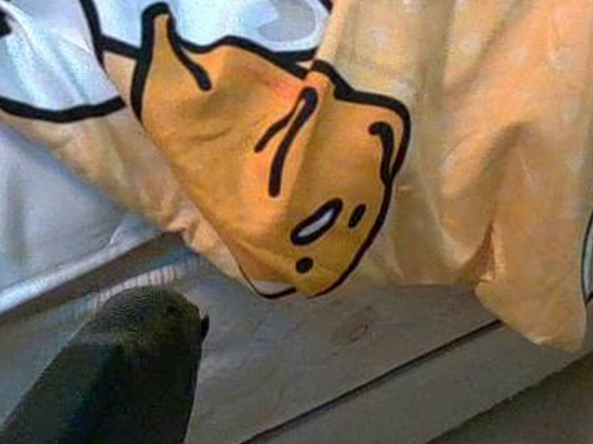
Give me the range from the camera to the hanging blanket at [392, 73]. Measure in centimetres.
31.8
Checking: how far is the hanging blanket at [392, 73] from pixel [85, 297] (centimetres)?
18.3
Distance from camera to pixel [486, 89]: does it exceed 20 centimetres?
Yes.
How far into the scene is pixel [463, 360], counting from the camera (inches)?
23.9
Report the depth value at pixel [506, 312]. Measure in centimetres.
39.6
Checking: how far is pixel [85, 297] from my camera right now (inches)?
13.3
